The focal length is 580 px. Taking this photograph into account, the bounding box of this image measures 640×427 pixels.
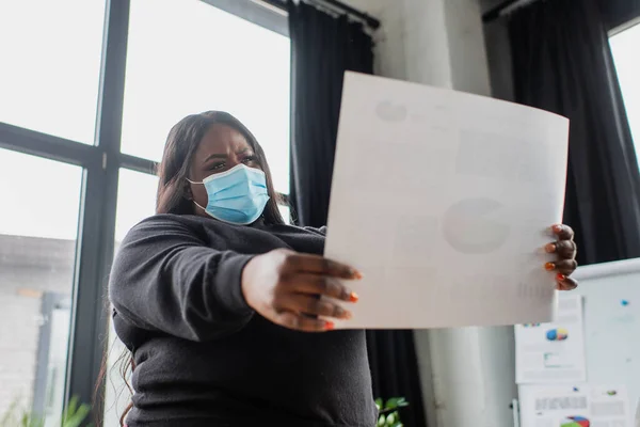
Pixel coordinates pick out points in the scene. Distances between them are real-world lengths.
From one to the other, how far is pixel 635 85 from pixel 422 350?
4.49 feet

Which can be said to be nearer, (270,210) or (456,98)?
(456,98)

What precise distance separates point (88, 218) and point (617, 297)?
5.62 feet

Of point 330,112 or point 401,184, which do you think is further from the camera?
point 330,112

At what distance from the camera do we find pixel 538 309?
0.86 m

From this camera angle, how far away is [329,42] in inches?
105

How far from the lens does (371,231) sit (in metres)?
0.66

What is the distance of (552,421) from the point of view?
1.93 m

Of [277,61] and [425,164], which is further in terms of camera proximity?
[277,61]

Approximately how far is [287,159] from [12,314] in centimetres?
119

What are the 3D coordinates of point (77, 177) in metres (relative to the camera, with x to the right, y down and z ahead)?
(-0.79, -0.12, 1.89)

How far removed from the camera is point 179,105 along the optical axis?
220 centimetres

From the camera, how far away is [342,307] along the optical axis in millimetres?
600

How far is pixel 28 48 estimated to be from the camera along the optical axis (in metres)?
1.91

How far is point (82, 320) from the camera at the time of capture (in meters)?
1.76

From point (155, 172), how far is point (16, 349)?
0.71m

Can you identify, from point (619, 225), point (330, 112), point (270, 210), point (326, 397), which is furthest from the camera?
point (330, 112)

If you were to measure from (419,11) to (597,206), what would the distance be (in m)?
1.26

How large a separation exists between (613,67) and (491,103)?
6.18 feet

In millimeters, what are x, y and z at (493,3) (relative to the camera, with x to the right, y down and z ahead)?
(865, -1047, 2914)

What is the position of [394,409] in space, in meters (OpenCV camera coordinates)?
(0.29, 0.77, 2.29)

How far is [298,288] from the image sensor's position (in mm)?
563

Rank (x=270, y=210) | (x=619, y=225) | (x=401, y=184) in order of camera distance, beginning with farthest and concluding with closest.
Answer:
(x=619, y=225) > (x=270, y=210) > (x=401, y=184)
